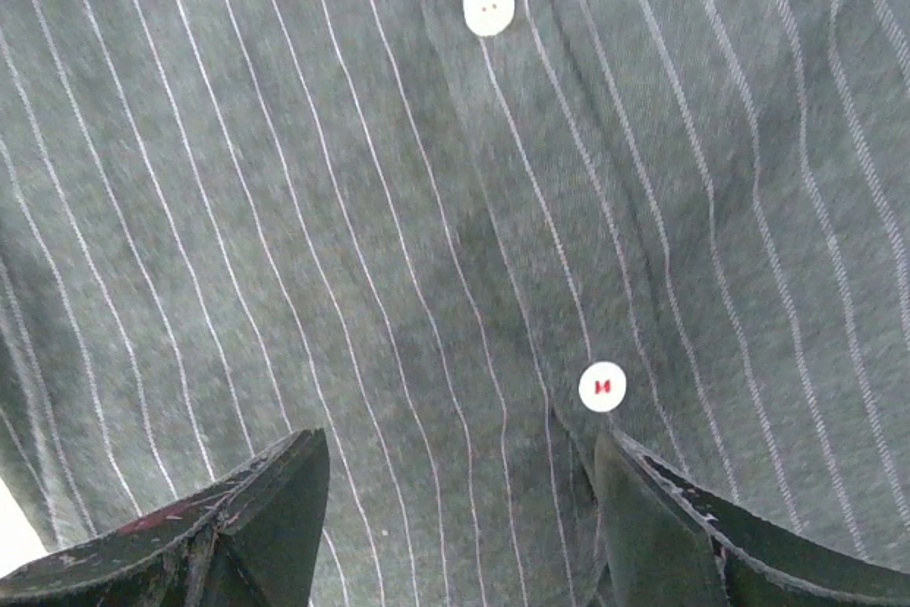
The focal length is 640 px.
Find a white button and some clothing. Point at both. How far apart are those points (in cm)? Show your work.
White button: pixel (600, 389), depth ~ 16.2 cm
Clothing: pixel (242, 223), depth ~ 16.7 cm
Offset across the image ~ 10.3 cm
Depth offset = 16.7 - 16.2 = 0.5 cm
Total distance = sqrt(offset across the image**2 + depth offset**2) = sqrt(10.3**2 + 0.5**2) = 10.3 cm
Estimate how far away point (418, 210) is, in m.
0.159
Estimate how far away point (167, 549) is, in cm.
7.9
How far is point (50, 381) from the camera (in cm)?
18.2
